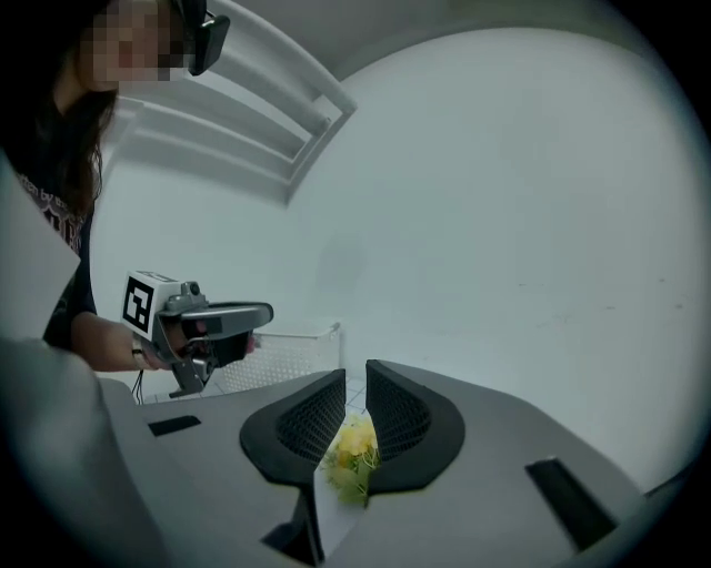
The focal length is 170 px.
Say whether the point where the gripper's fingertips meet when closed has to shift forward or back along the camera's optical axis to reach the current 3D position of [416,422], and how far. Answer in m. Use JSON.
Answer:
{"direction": "back", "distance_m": 0.048}

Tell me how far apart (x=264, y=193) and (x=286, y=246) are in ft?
1.121

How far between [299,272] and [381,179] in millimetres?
580

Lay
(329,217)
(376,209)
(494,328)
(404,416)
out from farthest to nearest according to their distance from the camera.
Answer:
(329,217) > (376,209) > (494,328) > (404,416)

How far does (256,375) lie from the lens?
0.380 meters

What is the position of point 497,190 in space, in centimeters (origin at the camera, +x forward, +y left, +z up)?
(35.2, -39.7, 26.8)

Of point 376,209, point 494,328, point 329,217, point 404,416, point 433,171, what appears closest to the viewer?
point 404,416

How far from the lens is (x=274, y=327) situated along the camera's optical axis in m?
0.649

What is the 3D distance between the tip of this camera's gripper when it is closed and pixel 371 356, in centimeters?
53.4

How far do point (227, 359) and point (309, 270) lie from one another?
24.11 inches

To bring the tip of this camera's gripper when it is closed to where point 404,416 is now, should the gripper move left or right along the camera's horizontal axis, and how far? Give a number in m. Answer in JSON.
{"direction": "right", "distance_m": 0.030}

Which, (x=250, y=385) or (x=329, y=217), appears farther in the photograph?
(x=329, y=217)

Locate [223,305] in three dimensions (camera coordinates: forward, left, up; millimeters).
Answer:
(193, 180, -28)

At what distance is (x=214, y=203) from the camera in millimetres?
613

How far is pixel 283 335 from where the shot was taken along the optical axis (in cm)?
37.1

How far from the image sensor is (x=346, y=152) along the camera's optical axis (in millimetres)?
678

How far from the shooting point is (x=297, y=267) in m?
0.852

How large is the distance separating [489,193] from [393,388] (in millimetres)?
557

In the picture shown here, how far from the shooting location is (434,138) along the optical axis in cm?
44.4

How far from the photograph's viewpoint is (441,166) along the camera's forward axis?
0.441 meters

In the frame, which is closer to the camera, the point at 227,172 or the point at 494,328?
the point at 494,328

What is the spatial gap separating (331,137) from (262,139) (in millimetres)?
459

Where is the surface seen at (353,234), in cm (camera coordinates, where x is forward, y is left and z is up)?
(64.2, 0.9, 19.8)

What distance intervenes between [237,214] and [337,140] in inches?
25.46

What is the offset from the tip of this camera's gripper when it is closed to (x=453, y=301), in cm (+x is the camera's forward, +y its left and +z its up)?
(32.9, -28.4, 0.7)

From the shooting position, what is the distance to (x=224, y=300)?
2.184 ft

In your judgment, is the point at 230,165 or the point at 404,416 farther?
the point at 230,165
